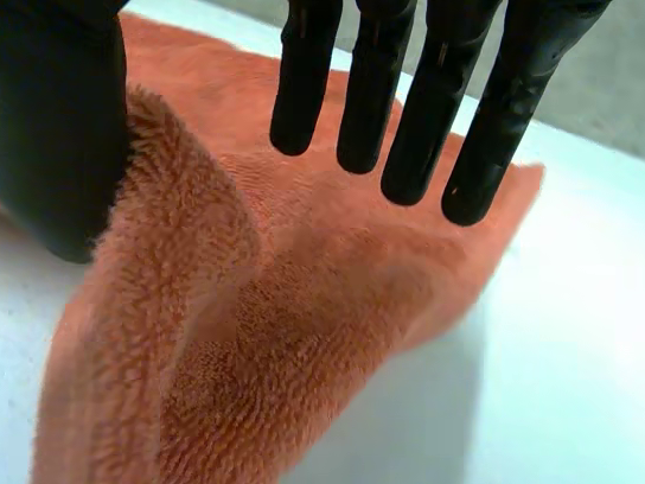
[INFO] the spot at (523, 371) z distance from camera (cm): 18.9
[INFO] depth to the spot at (470, 369) (cm): 18.2
[INFO] proximity winner the spot at (562, 189) vs the spot at (608, 119): spot at (562, 189)
